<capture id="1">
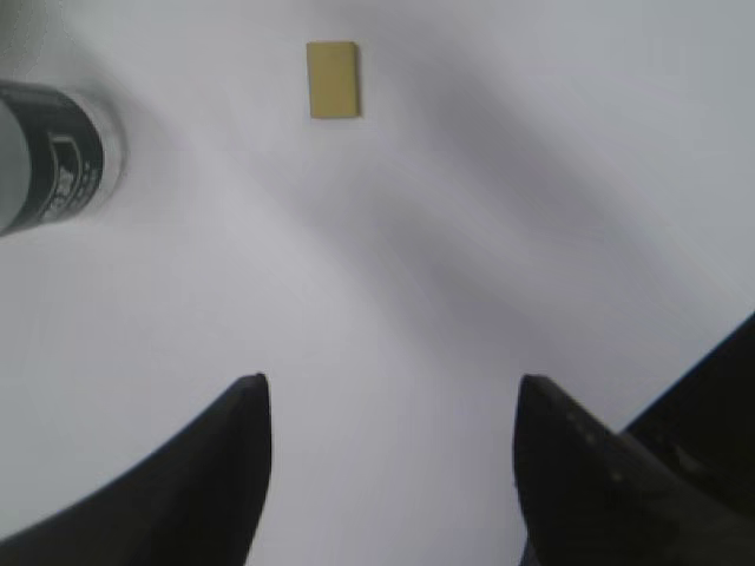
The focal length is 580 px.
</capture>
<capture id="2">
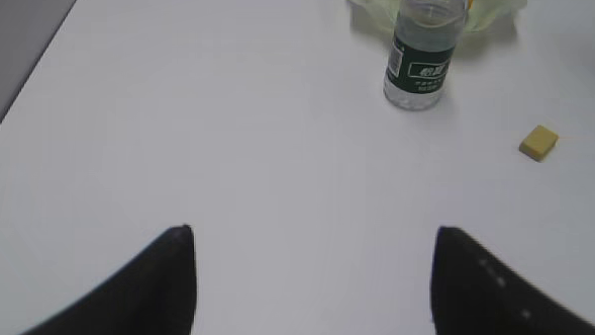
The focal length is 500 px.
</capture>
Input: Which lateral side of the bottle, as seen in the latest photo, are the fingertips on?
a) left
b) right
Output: a) left
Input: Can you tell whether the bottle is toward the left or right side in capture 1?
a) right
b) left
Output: b) left
